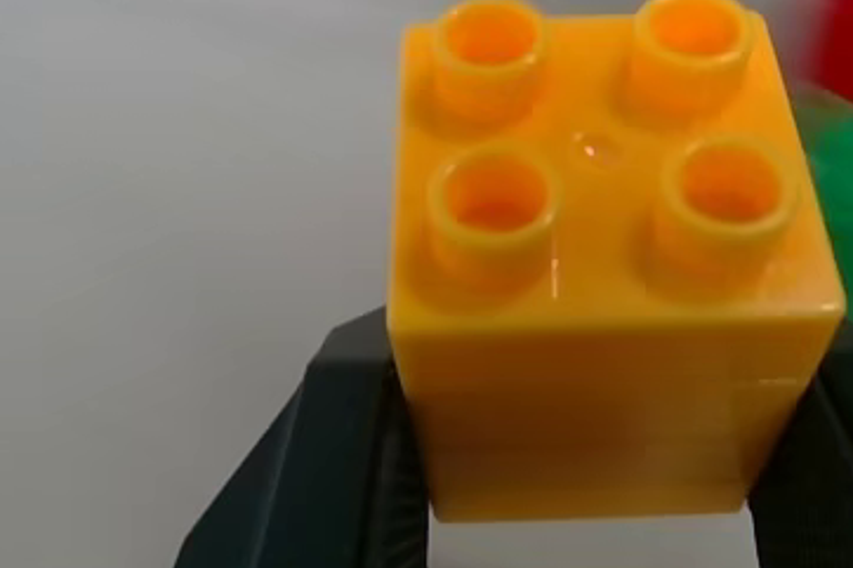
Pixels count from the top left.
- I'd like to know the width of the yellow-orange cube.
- Approximately 33 mm.
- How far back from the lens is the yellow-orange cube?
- The depth is 70 mm.
